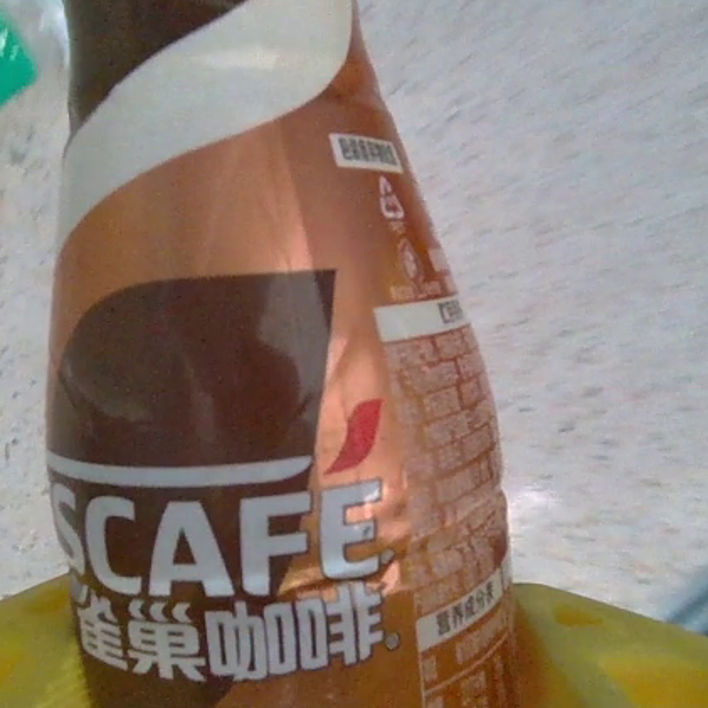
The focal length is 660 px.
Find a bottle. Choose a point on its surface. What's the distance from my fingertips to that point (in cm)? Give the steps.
Where the fingertips would meet: pixel (314, 614), depth ~ 9.3 cm
Bottle: pixel (274, 454), depth ~ 5.8 cm
Ahead = object depth - fingertip depth = 5.8 - 9.3 = -3.5 cm
Right of the fingertips ~ -0.4 cm
Down from the fingertips ~ -2.7 cm
Total distance = sqrt(ahead**2 + right**2 + down**2) = sqrt((-3.5)**2 + (-0.4)**2 + (-2.7)**2) = 4.4 cm
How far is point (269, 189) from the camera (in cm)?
6.1
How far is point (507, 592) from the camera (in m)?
0.075
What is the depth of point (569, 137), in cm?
28.1
